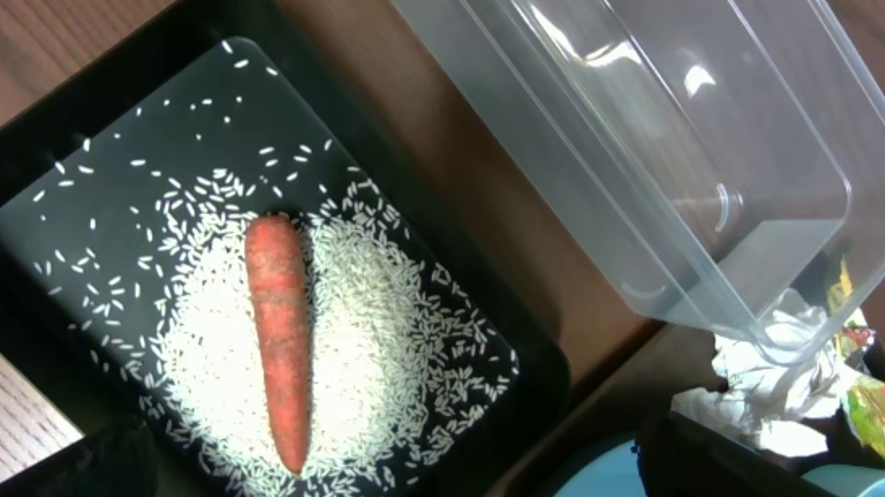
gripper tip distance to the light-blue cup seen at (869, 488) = 37.0 cm
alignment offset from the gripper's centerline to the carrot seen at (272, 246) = 5.8 cm left, 3.5 cm down
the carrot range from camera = 25.3 cm
